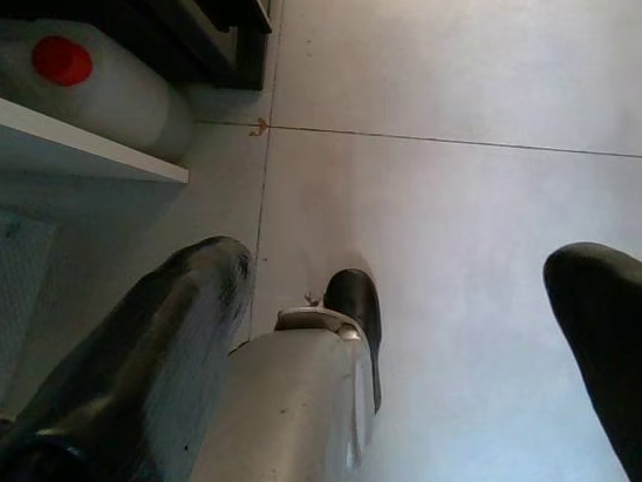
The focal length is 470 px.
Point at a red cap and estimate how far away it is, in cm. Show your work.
Location: (62, 60)
Endpoints: (51, 82), (72, 41)
Size in the image = sqrt((72 - 51)^2 + (82 - 41)^2) = 46 px
True size: about 4.1 cm
Depth = focal length * true size / size in the image = 470 * 4.1 / 46 = 41.9 cm
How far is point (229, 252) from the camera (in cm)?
9.4
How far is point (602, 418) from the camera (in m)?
0.085
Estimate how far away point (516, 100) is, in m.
0.642
